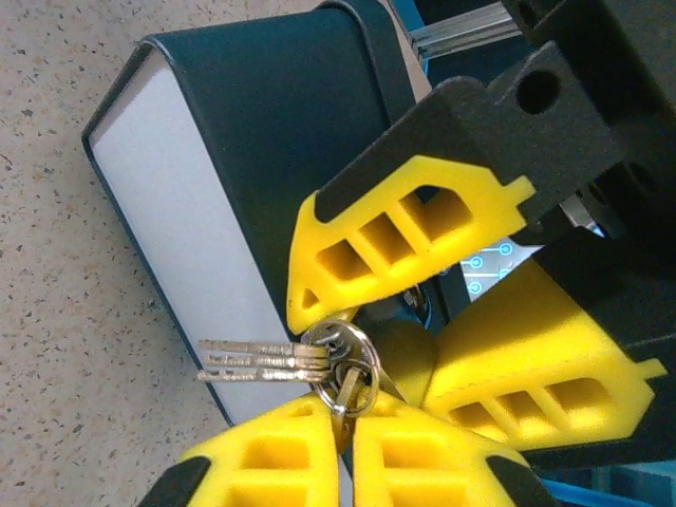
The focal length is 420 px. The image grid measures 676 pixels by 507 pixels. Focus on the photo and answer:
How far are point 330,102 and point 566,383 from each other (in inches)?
3.66

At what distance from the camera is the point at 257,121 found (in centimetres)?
10.7

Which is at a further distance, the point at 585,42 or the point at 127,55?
the point at 127,55

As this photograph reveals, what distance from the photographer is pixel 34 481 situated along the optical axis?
191 millimetres

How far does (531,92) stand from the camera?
0.061m

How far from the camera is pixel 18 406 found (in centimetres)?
18.6

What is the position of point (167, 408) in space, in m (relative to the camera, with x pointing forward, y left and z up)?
(0.252, 0.106, -0.092)

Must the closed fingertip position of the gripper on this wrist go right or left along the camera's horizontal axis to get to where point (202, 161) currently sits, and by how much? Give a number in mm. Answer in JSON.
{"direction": "left", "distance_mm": 38}

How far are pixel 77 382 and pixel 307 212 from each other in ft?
0.632

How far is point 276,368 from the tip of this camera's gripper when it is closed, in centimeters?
1.9

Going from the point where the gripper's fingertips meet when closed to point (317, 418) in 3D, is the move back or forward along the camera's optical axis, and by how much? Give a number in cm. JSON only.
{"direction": "back", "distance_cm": 1.8}

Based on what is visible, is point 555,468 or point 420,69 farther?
point 420,69

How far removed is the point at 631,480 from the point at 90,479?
50.6 centimetres

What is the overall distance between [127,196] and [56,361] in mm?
91

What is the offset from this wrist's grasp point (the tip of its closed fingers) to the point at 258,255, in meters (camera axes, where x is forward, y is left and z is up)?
(0.018, 0.023, 0.035)

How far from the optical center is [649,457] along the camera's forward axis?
7.4cm

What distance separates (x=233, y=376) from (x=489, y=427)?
59 millimetres

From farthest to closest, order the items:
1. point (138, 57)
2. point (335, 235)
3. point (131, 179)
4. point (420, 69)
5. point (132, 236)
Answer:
point (420, 69) → point (132, 236) → point (131, 179) → point (138, 57) → point (335, 235)

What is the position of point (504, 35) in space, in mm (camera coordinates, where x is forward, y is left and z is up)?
(658, -265, 358)

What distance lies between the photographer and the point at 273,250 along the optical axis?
0.112 m

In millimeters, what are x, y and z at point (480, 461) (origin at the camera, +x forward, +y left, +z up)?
(61, -21, -30)

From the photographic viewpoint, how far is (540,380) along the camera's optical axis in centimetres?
7.8

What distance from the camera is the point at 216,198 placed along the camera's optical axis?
114mm

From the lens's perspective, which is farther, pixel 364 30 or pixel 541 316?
pixel 364 30

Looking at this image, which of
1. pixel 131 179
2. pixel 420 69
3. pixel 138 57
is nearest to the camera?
pixel 138 57

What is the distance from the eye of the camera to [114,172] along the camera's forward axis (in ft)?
0.601
